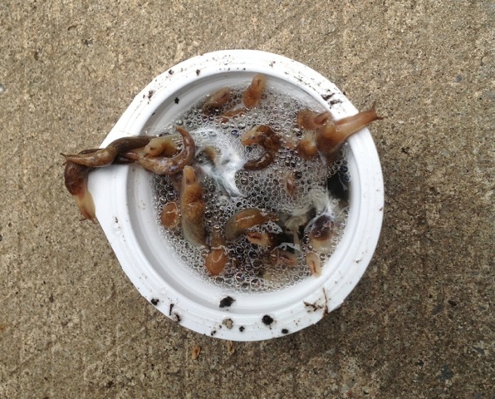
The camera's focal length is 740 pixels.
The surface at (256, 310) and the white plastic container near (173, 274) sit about 36 millimeters from each other.
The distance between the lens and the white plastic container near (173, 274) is 299 millimeters.
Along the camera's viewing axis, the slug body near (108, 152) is 283 millimeters out.
